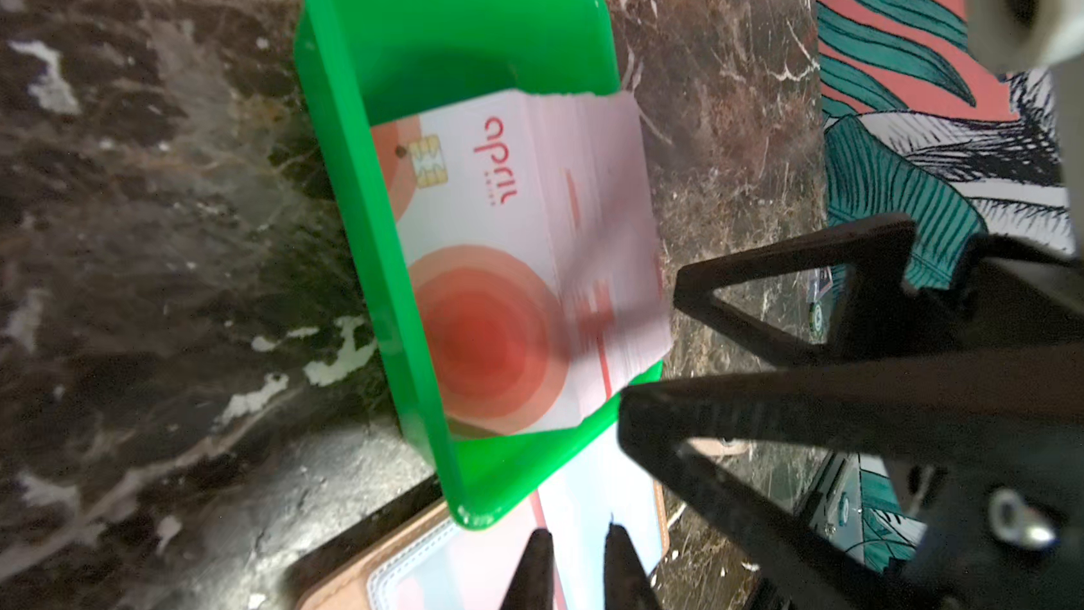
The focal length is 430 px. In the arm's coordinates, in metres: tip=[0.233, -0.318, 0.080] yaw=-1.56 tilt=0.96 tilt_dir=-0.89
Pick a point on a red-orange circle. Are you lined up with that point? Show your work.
Red-orange circle: at (491, 311)
Where the gripper would land, going straight down: (506, 519)
Error right in the image ≈ -0.002 m
Error up in the image ≈ 0.050 m
Image right, in the arm's axes = (cos(yaw), sin(yaw)) = (cos(-1.56), sin(-1.56)) = (0.011, -1.000)
Image up, in the arm's axes = (-sin(yaw), cos(yaw)) = (1.000, 0.011)
Move = error right · image right + error up · image up = -0.002 · (0.011, -1.000) + 0.050 · (1.000, 0.011) = (0.050, 0.003) m
New position = tip + move = (0.233, -0.318) + (0.050, 0.003) = (0.283, -0.315) m
Distance to move = √(0.050² + 0.003²) = 0.050 m
Lined up (within 0.02 m)? 0.050 ≥ 0.02, so no
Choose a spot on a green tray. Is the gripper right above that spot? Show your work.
Green tray: at (435, 19)
Where the gripper would land, going straight down: (506, 519)
Error right in the image ≈ -0.012 m
Error up in the image ≈ 0.128 m
Image right, in the arm's axes = (cos(yaw), sin(yaw)) = (cos(-1.56), sin(-1.56)) = (0.011, -1.000)
Image up, in the arm's axes = (-sin(yaw), cos(yaw)) = (1.000, 0.011)
Move = error right · image right + error up · image up = -0.012 · (0.011, -1.000) + 0.128 · (1.000, 0.011) = (0.128, 0.013) m
New position = tip + move = (0.233, -0.318) + (0.128, 0.013) = (0.361, -0.305) m
Distance to move = √(0.128² + 0.013²) = 0.129 m
Lined up (within 0.02 m)? 0.129 ≥ 0.02, so no
